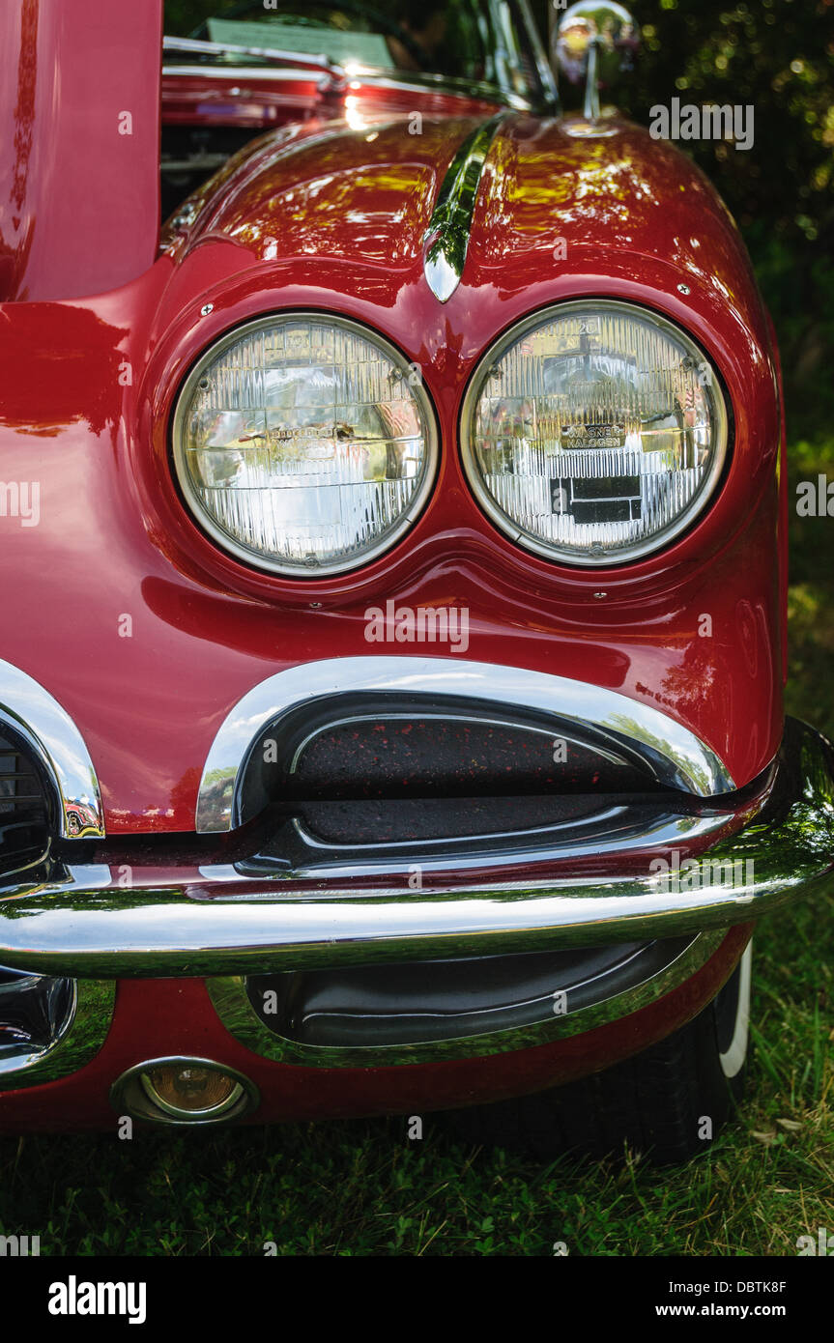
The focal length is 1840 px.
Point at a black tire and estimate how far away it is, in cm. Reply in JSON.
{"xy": [636, 1094], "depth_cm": 119.5}
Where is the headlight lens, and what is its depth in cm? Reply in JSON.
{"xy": [593, 433], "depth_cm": 99.7}
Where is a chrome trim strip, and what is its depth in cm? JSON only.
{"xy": [471, 685], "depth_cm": 100.6}
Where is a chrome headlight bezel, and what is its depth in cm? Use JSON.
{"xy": [220, 530], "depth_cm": 101.0}
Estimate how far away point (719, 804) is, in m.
1.017
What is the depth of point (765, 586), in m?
1.060
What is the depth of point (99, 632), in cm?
100.0
